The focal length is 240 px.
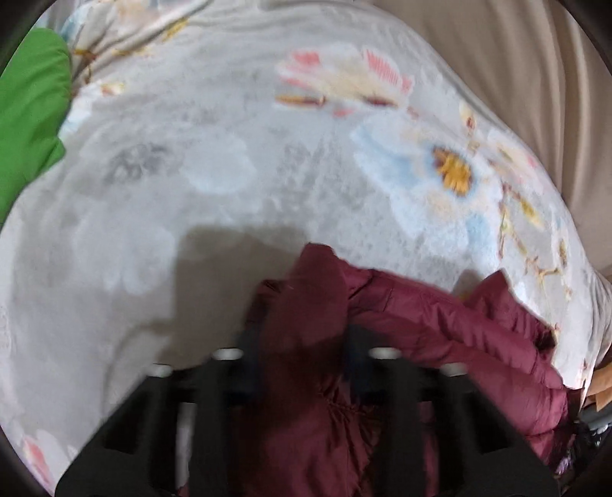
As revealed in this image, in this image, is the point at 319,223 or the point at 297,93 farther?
the point at 297,93

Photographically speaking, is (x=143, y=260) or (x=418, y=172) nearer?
(x=143, y=260)

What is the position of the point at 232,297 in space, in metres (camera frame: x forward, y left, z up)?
(0.143, 0.046, -0.030)

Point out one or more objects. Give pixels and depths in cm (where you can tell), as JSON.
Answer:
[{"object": "maroon padded jacket", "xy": [440, 329]}, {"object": "beige curtain", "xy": [516, 76]}, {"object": "green garment", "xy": [30, 114]}, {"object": "pale floral blanket", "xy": [230, 172], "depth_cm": 17.9}]

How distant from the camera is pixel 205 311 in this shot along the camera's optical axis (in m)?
0.14

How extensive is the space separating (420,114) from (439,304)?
0.27m

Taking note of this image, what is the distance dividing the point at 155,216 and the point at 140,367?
4.26 inches

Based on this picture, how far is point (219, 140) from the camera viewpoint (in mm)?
190

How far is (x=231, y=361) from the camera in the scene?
77 millimetres

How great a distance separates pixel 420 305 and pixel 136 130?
300mm

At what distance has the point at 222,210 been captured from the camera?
0.539 feet

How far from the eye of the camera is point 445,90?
30.2cm

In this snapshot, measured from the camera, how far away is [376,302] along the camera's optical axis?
0.14 meters

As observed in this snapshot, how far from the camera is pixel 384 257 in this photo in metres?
0.18

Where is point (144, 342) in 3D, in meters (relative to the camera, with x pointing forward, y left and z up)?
(0.117, 0.103, -0.059)

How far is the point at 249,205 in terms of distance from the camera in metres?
0.17

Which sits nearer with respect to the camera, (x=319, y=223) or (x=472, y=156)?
(x=319, y=223)
